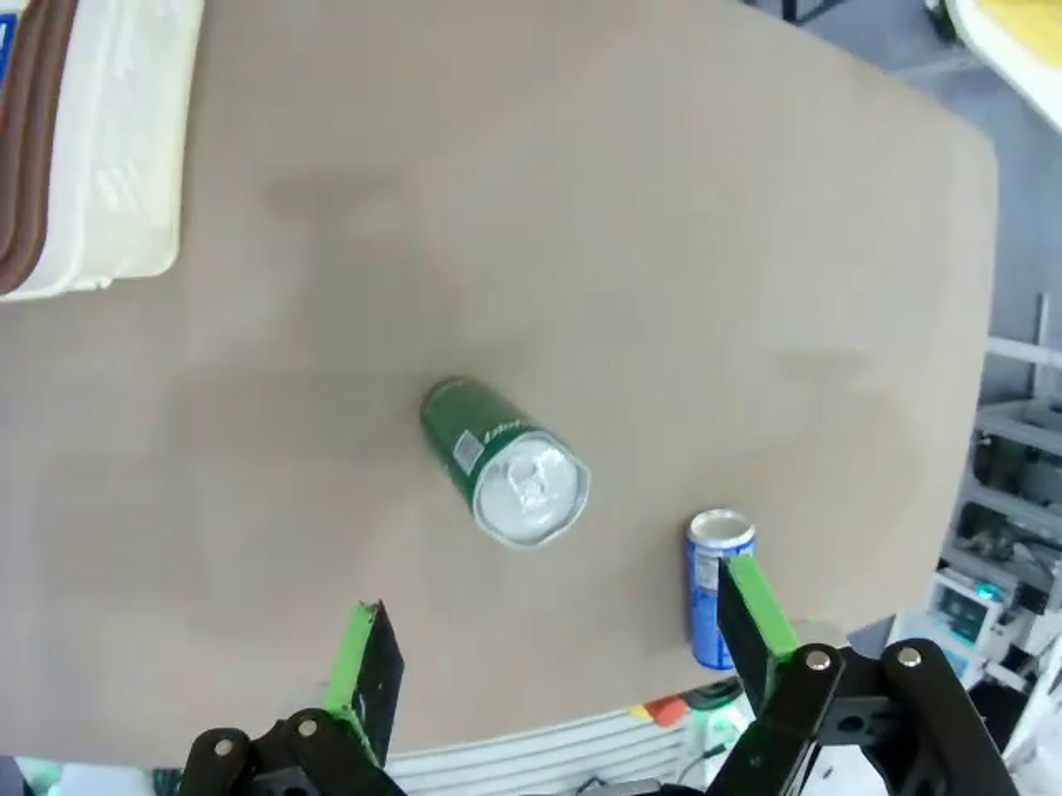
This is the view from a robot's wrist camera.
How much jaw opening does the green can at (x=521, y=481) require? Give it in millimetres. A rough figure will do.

43 millimetres

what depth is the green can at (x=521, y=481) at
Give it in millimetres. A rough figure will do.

251 millimetres

